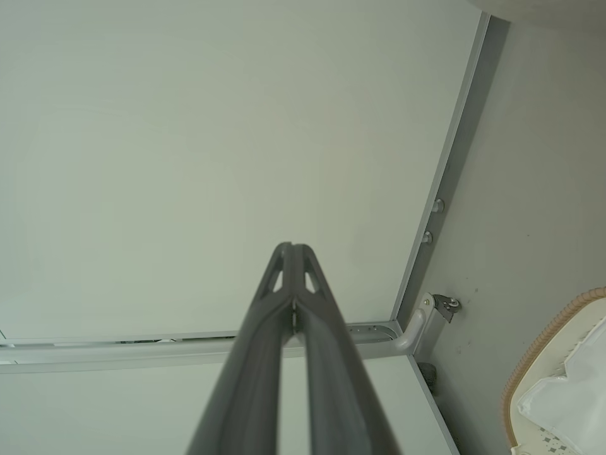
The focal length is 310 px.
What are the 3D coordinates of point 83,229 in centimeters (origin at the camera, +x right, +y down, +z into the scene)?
(-49.0, 0.4, 64.9)

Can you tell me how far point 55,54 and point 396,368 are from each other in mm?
997

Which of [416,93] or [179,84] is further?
[416,93]

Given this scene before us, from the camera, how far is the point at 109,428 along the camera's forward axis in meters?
0.625

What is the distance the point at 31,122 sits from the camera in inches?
20.49

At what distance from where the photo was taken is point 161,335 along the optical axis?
0.863m

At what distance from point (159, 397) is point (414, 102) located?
0.859 m

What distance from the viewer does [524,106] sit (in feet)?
1.872

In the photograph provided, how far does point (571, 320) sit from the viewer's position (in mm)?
360

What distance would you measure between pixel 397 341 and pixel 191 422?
55.0 cm

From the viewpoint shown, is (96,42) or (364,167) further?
(364,167)

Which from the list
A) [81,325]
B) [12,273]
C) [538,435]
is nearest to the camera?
[538,435]

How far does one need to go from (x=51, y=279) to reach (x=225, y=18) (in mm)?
709

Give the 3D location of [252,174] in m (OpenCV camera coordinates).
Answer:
(-0.110, -0.116, 0.663)

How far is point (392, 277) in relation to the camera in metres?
0.885

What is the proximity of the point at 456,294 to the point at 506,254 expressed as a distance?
194mm

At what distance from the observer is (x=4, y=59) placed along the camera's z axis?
1.518 feet

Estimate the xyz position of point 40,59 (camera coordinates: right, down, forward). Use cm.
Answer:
(-44.5, -28.6, 47.6)

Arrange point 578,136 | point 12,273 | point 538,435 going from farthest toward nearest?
1. point 12,273
2. point 578,136
3. point 538,435

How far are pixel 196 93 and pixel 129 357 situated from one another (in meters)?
0.669

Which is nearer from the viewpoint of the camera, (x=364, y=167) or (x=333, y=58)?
(x=333, y=58)

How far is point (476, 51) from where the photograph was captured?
1.940 ft

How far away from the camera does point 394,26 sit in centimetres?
55.2
